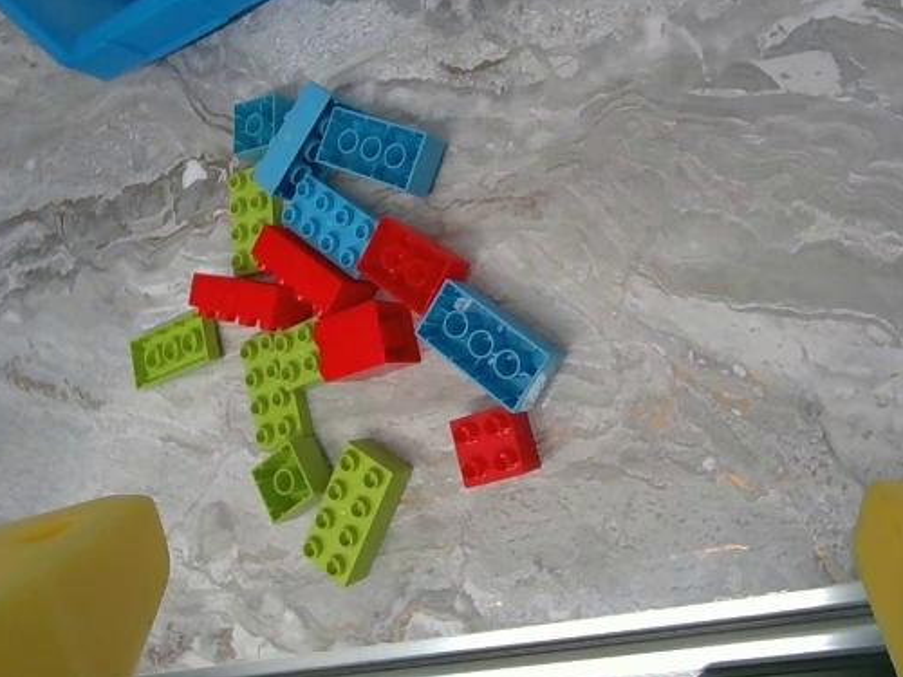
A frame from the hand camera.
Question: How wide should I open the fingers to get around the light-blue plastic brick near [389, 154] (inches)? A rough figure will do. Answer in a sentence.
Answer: A gripper closing on the light-blue plastic brick near [389, 154] needs an opening of about 1in.

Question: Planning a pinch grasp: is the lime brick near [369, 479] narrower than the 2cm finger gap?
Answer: no

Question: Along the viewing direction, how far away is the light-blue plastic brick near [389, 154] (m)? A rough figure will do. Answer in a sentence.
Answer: The light-blue plastic brick near [389, 154] lies at roughly 0.36m from the camera.

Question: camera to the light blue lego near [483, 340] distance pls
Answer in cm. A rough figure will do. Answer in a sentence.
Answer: In this image, the depth of the light blue lego near [483, 340] is roughly 33cm.

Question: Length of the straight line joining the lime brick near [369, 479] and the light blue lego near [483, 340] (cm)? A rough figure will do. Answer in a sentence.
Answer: As the crow flies, the lime brick near [369, 479] to the light blue lego near [483, 340] is 9cm.

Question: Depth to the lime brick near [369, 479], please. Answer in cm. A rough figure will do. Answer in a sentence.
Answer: The lime brick near [369, 479] has a depth from the camera of 34cm.

